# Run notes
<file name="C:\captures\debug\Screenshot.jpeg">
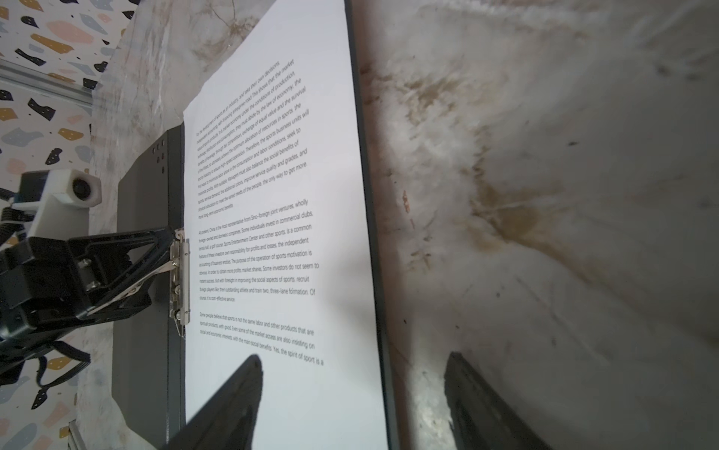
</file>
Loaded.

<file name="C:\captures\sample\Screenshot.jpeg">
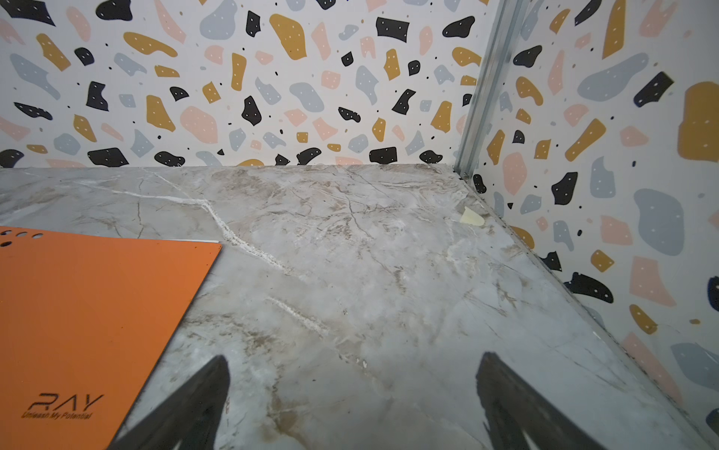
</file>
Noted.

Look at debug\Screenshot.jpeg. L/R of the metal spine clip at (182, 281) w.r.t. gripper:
left
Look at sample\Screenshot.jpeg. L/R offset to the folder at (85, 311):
left 9 in
